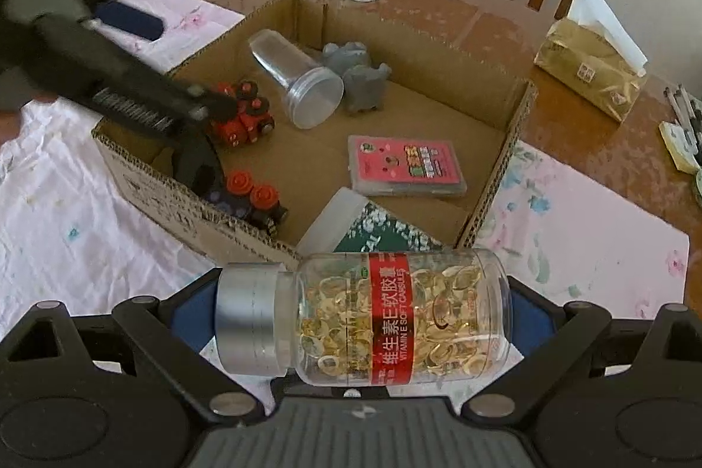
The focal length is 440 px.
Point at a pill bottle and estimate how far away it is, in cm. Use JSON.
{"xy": [350, 320], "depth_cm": 11.2}
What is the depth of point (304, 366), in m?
0.114
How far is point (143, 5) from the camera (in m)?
0.480
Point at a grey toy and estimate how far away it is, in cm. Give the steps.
Position in the image: (350, 62)
Edge pixels: (345, 44), (378, 108)
Size in the image = sqrt((378 - 345)^2 + (108 - 44)^2) = 72 px
Real size ≈ 6.4 cm
Distance from the camera = focal length * real size / size in the image = 440 * 6.4 / 72 = 39.1 cm
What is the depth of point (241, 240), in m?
0.236
